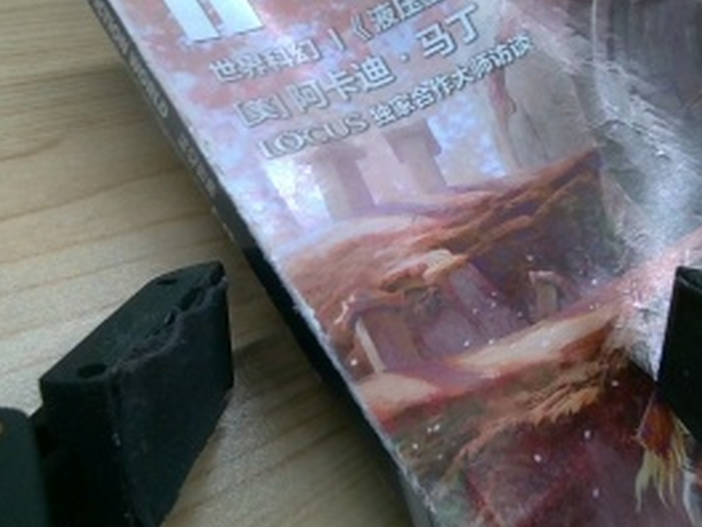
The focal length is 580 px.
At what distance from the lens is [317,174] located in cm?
8.8

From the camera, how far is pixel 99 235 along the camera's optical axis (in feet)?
0.377

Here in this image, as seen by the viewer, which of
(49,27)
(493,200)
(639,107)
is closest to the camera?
(493,200)

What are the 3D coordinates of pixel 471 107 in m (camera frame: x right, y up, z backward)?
(0.021, 0.027, -0.100)

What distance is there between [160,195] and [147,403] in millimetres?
66

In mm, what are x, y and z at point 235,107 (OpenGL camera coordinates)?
(-17, 24, -89)

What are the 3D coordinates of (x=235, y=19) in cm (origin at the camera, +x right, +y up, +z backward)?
(-2.0, 4.1, -10.0)

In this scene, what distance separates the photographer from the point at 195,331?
79 millimetres

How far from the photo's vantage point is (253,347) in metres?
0.108

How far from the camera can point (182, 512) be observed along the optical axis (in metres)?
0.090

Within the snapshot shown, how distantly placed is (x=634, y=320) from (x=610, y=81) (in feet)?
0.177

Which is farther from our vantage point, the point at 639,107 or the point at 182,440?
the point at 639,107

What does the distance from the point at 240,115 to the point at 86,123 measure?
6.0cm

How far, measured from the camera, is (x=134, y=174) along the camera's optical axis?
0.126 m

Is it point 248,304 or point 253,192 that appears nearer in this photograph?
point 253,192

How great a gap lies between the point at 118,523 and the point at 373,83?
0.073 metres

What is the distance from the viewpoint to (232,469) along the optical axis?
0.095m

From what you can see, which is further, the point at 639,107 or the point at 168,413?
the point at 639,107

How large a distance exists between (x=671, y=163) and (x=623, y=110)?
15 millimetres

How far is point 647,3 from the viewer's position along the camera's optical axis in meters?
0.117

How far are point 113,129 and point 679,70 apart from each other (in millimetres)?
124

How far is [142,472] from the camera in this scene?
0.066 metres

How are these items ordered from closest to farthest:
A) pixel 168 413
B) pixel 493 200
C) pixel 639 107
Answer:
pixel 168 413 < pixel 493 200 < pixel 639 107
